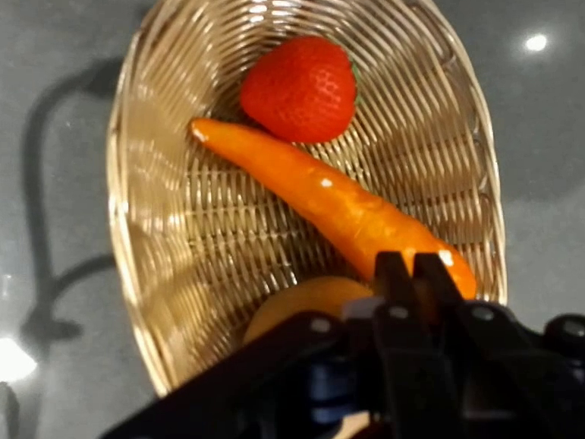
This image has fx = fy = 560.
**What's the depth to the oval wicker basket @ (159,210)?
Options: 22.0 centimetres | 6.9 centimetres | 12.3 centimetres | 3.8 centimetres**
22.0 centimetres

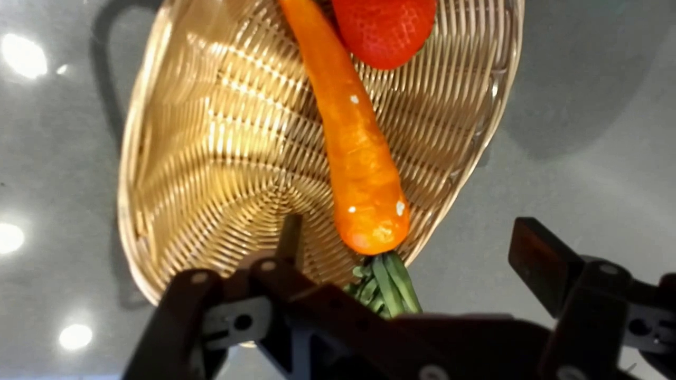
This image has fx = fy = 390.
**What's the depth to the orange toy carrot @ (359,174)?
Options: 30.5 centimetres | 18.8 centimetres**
18.8 centimetres

